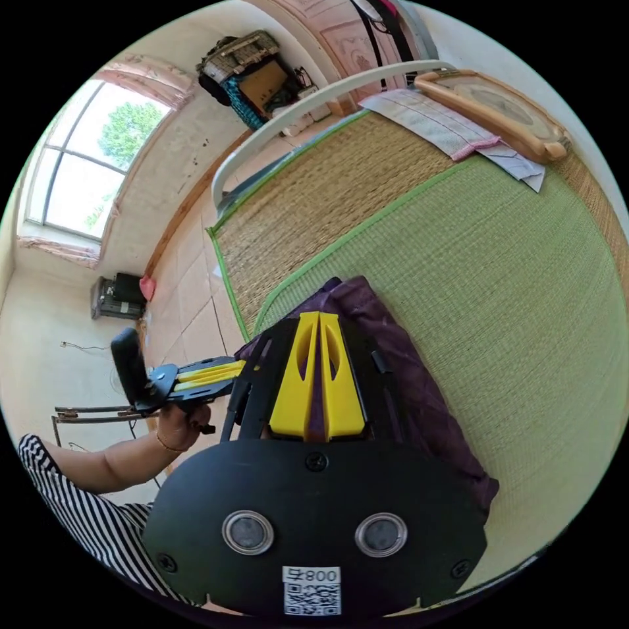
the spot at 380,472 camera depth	4.0cm
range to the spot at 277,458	4.4cm
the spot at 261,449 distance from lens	4.5cm
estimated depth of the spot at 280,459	4.3cm
